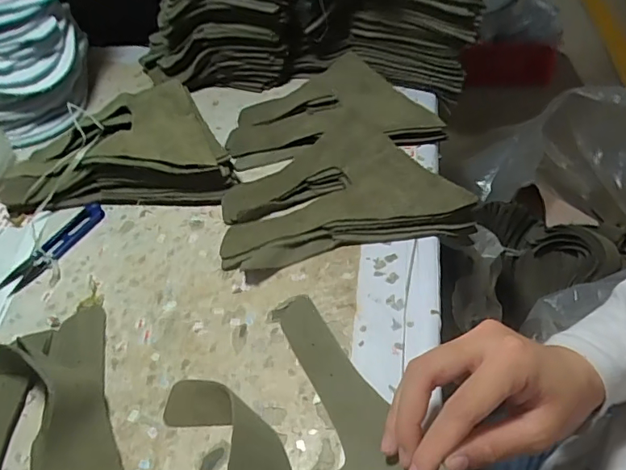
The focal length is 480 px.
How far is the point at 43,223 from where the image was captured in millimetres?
476

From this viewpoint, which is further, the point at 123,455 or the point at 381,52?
the point at 381,52

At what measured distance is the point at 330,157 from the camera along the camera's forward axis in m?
0.451

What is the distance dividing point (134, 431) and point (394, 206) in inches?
9.82

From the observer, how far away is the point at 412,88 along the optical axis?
0.545 m

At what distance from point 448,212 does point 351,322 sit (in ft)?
0.405

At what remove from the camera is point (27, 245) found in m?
0.450

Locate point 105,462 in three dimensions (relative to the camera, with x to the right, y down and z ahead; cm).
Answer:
(-12.6, 13.9, 30.8)

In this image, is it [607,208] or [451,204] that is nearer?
[451,204]

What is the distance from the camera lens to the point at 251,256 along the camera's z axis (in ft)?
1.323

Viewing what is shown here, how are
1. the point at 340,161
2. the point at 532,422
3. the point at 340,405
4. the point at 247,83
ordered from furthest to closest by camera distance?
the point at 247,83, the point at 340,161, the point at 340,405, the point at 532,422

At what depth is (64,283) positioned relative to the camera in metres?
0.417

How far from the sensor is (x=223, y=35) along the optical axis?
0.555m

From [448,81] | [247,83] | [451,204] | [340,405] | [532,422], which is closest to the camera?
[532,422]

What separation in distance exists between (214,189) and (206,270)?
82 millimetres

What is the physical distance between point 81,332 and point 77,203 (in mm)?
157

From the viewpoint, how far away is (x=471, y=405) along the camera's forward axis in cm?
23.1

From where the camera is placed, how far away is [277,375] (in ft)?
1.095

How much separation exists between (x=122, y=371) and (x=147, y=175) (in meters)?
0.180

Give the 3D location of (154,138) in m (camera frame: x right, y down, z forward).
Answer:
(-0.144, -0.088, 0.457)

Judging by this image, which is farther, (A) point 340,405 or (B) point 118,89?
(B) point 118,89

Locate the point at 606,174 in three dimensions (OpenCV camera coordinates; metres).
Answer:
(0.418, -0.086, 0.661)

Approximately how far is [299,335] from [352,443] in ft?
0.291
